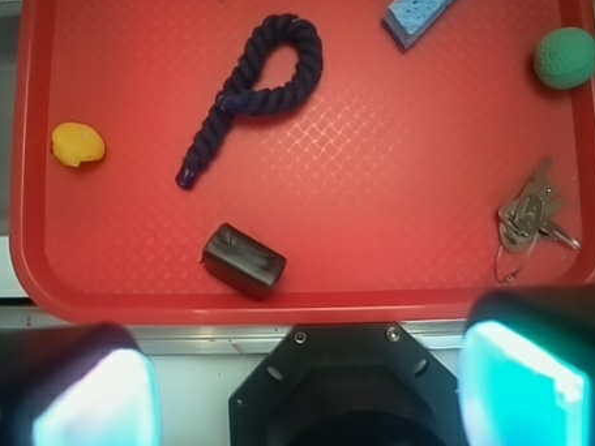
What's the depth of the ball at (565,59) in this frame? Tell me briefly.
Answer:
Roughly 0.264 m.
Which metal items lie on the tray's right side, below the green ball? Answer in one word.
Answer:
Keys
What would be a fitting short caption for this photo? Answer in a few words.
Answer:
Assorted small objects on a red tray
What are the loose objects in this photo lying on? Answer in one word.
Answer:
Tray
